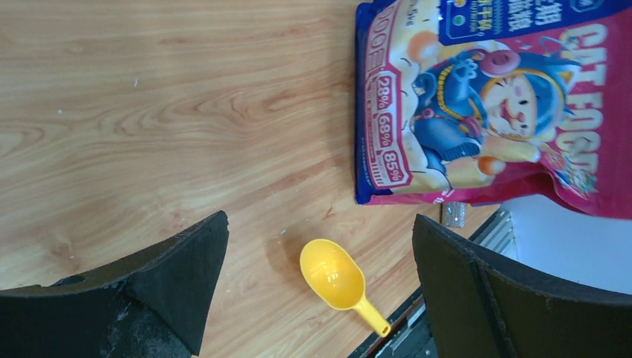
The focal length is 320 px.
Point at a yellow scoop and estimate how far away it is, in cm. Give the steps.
Position in the image: (332, 274)
Opposite edges: (330, 305), (362, 273)
Size in the image = √((362 − 330)² + (305 − 273)²) = 45 px
Actual size ≈ 5.7 cm
Depth = focal length × actual size ÷ size in the image = 320 × 5.7 ÷ 45 = 40.5 cm
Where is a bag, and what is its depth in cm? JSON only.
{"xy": [494, 77], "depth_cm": 34.2}
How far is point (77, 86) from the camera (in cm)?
26.9
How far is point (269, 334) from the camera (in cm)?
37.8
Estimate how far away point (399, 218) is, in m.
0.535
